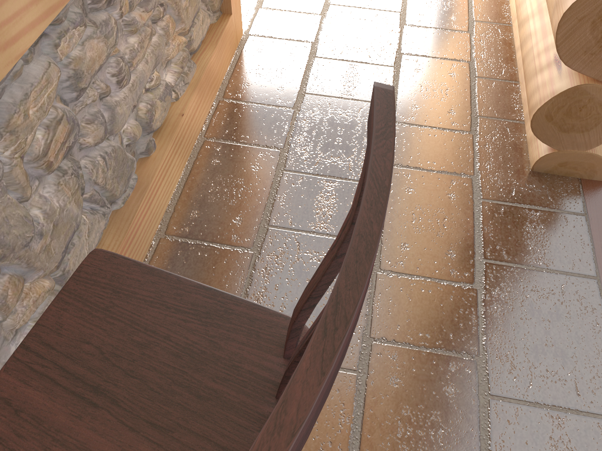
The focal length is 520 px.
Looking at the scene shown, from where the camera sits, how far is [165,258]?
1914 millimetres

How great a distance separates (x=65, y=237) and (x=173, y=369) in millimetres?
812

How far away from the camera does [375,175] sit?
39 cm

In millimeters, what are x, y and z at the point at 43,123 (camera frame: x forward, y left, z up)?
(1308, 647, 257)

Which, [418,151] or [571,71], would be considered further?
[418,151]

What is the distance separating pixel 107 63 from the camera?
160 centimetres

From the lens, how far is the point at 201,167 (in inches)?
86.4

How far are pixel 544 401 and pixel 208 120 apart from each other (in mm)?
1735

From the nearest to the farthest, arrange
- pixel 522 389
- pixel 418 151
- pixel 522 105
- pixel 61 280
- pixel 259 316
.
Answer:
pixel 259 316, pixel 61 280, pixel 522 389, pixel 418 151, pixel 522 105

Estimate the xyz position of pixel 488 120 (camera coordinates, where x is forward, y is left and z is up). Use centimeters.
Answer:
(241, -87, 49)

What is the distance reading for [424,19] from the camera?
292 centimetres

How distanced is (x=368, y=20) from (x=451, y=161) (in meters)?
1.12

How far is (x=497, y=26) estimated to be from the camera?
289 centimetres

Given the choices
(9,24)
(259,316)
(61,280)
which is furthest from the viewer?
(61,280)

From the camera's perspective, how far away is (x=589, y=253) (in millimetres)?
1963

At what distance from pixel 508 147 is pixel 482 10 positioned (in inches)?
44.5

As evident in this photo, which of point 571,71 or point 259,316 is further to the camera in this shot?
point 571,71

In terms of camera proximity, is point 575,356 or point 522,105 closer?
point 575,356

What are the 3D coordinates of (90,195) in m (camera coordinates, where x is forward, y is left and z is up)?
(1.57, 0.63, 0.09)

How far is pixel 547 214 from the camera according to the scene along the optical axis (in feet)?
6.81

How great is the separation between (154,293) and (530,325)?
4.59ft

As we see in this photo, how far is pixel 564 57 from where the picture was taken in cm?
179

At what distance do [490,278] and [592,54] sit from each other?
84 cm
